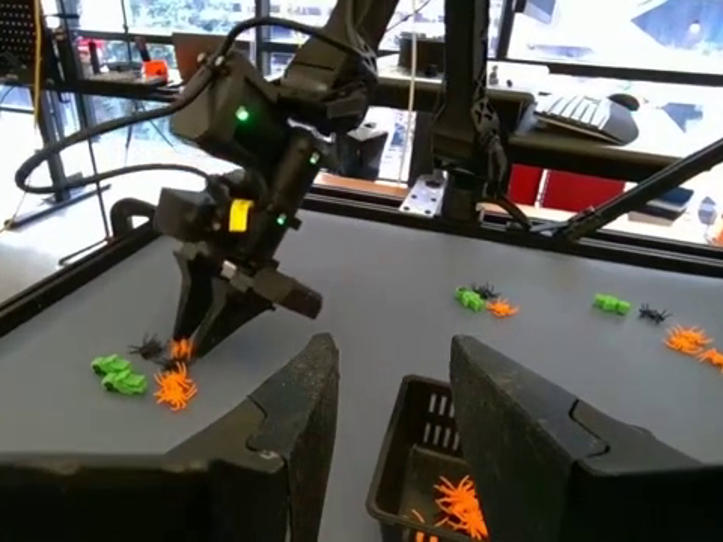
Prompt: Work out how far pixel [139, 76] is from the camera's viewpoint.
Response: 2.118 m

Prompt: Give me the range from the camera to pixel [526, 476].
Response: 0.068 m

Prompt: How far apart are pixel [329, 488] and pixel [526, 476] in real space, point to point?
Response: 0.273 m

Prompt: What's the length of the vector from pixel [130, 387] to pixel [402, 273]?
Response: 0.323 m

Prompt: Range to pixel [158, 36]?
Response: 2.412 m

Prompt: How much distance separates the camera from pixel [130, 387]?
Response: 0.365 m

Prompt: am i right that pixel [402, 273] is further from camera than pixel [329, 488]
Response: yes

